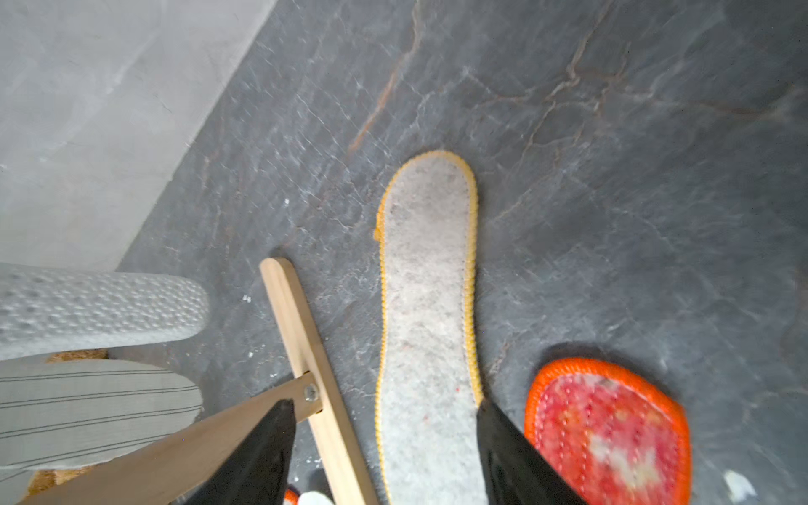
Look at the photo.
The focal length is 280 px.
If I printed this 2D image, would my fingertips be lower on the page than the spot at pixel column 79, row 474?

no

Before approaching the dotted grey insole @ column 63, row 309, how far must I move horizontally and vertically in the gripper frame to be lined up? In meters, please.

left 0.222 meters, down 0.030 meters

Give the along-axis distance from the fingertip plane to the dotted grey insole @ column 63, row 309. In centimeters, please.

9.1 centimeters

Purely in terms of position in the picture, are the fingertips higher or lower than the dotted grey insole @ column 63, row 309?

lower

